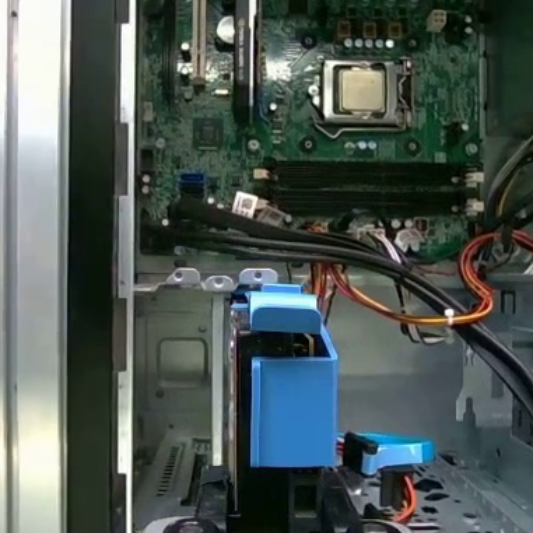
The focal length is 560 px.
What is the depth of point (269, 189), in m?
0.39
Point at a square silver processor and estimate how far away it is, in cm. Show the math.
Pixel: (361, 93)
Edges: (321, 94), (411, 94)
Size in the image = 411 − 321 = 90 px
True size ≈ 6.6 cm
Distance = focal length × true size / size in the image = 560 × 6.6 / 90 = 41.1 cm
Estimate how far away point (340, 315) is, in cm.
41.3
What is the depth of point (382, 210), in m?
0.39
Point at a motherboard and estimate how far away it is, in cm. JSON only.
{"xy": [312, 55], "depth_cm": 39.7}
